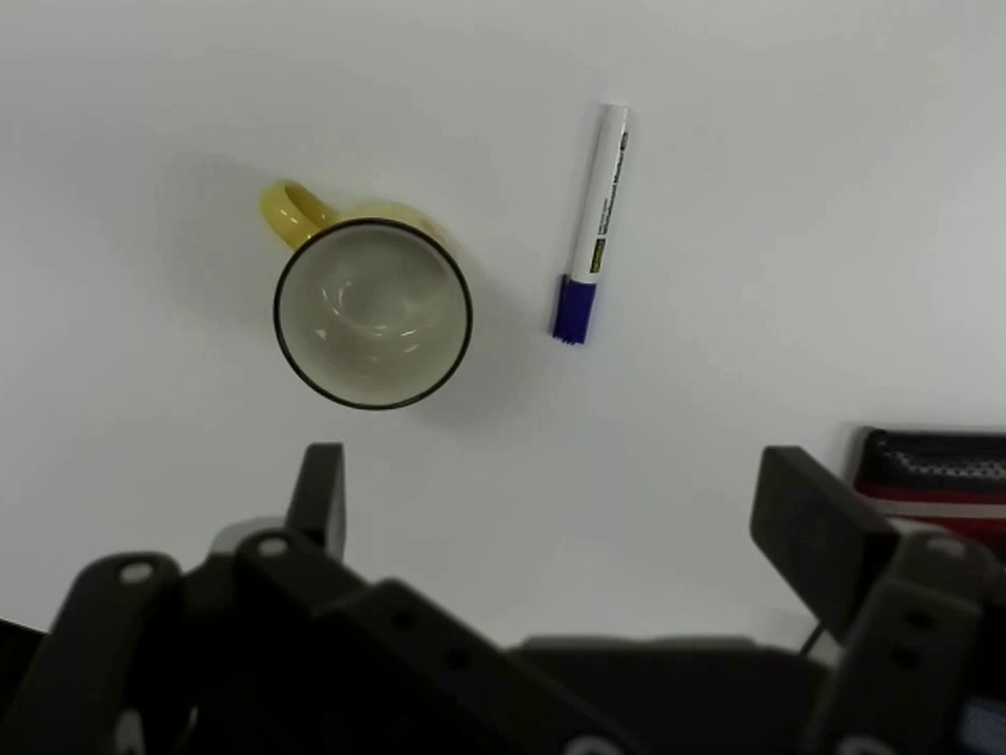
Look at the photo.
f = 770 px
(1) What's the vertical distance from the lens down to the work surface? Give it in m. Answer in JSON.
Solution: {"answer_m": 0.435}
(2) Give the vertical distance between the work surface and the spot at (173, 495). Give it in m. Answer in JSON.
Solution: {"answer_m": 0.000}
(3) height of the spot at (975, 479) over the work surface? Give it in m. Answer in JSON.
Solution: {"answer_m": 0.020}
